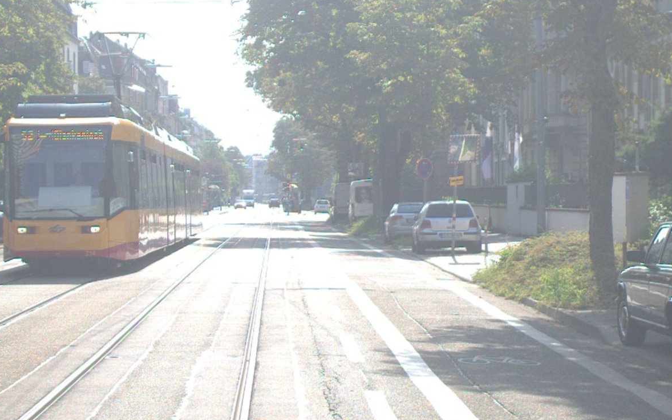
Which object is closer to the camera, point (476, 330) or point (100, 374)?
point (100, 374)

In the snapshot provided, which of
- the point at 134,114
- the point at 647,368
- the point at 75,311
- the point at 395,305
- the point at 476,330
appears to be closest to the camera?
the point at 647,368

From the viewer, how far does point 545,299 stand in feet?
94.6

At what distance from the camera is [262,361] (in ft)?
58.7

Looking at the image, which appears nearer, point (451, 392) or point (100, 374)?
point (451, 392)

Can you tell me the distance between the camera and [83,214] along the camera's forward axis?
36894 mm

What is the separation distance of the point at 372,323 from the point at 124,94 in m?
18.2

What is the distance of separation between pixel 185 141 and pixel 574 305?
82.1 feet

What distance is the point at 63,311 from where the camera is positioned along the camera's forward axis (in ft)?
79.0

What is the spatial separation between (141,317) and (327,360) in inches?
231

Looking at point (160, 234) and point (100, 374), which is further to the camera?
point (160, 234)

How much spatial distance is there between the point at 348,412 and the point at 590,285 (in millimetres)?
13669

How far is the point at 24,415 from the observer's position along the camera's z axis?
43.2 ft

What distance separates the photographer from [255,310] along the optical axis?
80.0ft

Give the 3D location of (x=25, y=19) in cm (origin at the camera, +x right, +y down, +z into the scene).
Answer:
(-1050, -642, 6620)

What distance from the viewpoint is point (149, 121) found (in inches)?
1524

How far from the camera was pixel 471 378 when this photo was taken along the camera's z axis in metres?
16.4

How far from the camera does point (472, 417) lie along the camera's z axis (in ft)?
43.9

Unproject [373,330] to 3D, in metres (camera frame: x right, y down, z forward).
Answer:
(0.41, 1.30, 21.37)

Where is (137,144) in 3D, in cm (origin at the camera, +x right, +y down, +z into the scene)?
(-383, -127, 3777)

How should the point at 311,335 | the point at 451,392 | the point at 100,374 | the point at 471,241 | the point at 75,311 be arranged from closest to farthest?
the point at 451,392, the point at 100,374, the point at 311,335, the point at 75,311, the point at 471,241

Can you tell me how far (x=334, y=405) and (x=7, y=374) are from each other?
3.36 meters

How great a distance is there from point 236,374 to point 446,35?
44811 mm
